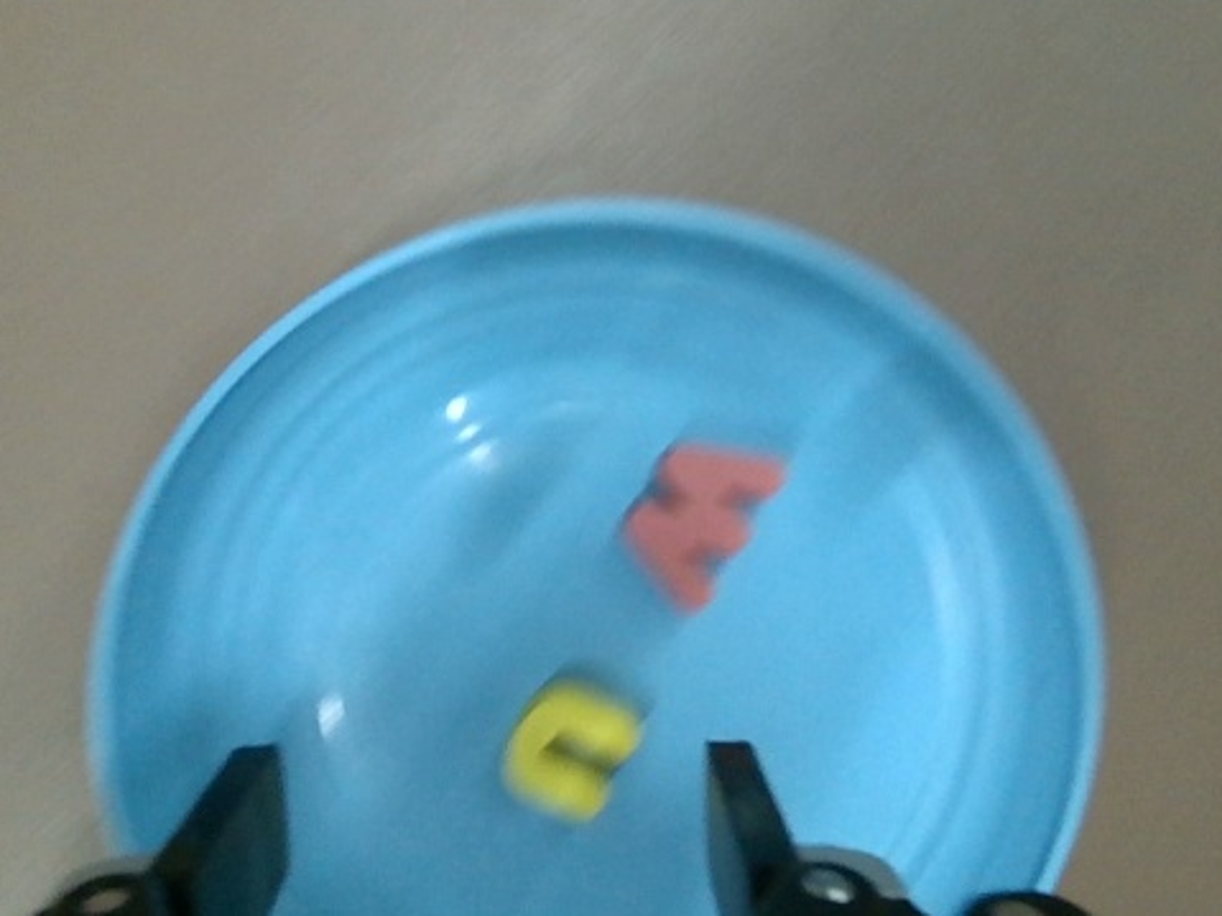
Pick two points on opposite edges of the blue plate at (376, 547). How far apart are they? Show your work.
True span ≈ 19.2 cm
Edges: (100, 789), (1044, 451)
Span in the image = sqrt((1044 - 100)^2 + (789 - 451)^2) = 1003 px
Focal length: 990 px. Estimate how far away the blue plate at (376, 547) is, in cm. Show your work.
Distance = focal length * true span / span in the image = 990 * 19.2 / 1003 = 19.0 cm
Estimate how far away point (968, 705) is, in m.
0.21
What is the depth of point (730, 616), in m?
0.21
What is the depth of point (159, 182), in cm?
20.2
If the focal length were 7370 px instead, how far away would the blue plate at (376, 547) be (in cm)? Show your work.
Distance = focal length * true span / span in the image = 7370 * 19.2 / 1003 = 141.1 cm
